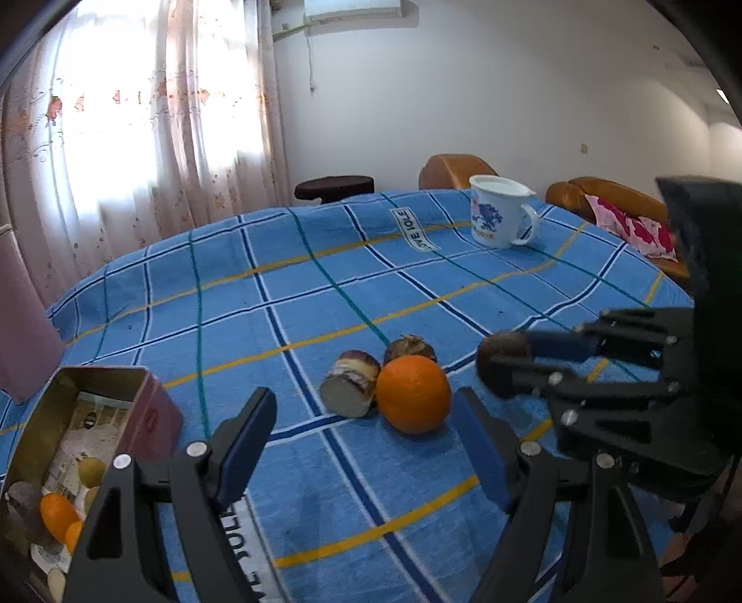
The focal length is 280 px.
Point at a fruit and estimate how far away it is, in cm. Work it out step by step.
Position in the image: (413, 390)
Edges: (379, 407), (447, 381)
Size in the image = sqrt((447 - 379)**2 + (407 - 381)**2) = 73 px
Real size ~ 4.1 cm
Depth = focal length * real size / size in the image = 280 * 4.1 / 73 = 15.7 cm
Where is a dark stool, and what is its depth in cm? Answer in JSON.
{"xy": [330, 189], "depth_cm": 183.8}
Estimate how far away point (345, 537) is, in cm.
11.0
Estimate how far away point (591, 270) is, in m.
0.294
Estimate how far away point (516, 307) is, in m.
0.253
